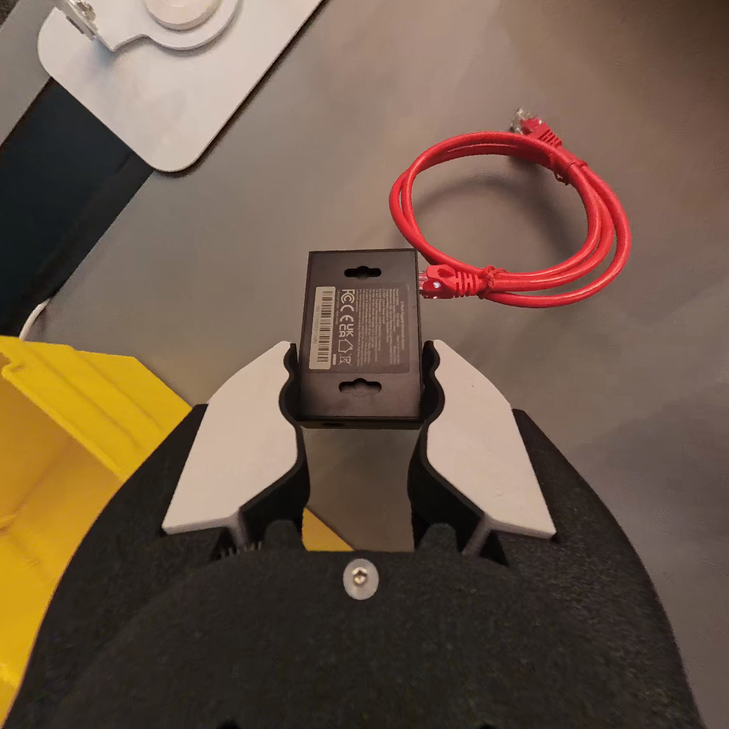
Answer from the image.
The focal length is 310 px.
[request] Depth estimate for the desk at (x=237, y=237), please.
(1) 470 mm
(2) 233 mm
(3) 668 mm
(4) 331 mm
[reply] 2
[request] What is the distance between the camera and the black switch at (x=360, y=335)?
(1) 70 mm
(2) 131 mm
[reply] 2
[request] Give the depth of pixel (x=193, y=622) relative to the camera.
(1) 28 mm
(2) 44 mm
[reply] 2
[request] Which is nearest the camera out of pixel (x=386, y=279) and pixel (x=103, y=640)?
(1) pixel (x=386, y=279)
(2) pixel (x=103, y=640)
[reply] 2
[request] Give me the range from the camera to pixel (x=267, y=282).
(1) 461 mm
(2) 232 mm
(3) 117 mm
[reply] 2
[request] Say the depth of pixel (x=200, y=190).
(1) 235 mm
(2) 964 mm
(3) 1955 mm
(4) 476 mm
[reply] 1
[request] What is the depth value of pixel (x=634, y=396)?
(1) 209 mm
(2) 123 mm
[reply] 1
